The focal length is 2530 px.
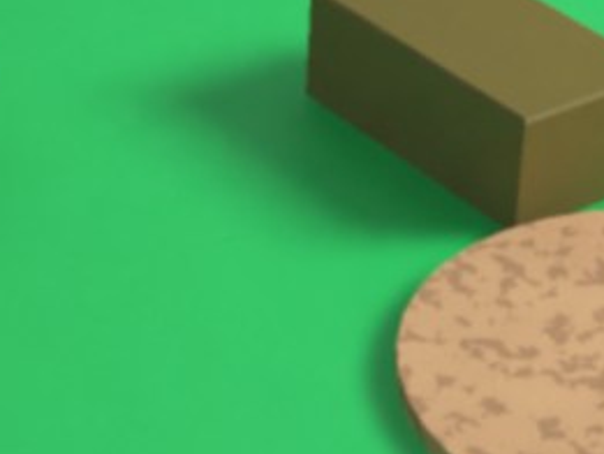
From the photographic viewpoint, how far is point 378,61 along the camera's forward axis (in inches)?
19.69

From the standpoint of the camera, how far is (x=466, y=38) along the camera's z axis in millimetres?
495

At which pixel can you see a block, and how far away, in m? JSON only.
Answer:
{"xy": [484, 86], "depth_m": 0.479}

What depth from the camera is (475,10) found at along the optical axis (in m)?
0.51

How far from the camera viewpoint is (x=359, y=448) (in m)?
0.42

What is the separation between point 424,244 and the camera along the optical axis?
479 mm

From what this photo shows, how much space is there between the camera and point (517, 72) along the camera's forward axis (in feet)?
1.59
